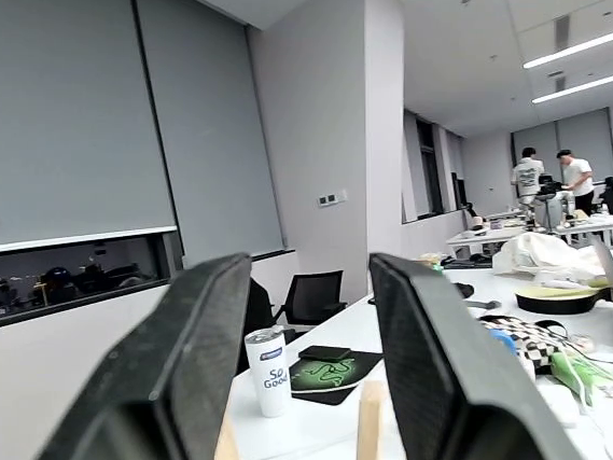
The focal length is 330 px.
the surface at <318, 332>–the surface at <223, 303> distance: 116.8 centimetres
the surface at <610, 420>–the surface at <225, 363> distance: 54.7 centimetres
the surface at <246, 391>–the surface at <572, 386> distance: 68.6 centimetres
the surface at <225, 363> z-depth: 7.7 centimetres
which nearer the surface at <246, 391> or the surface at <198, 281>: the surface at <198, 281>
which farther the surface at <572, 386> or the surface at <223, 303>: the surface at <572, 386>
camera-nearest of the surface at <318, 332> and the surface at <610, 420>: the surface at <610, 420>
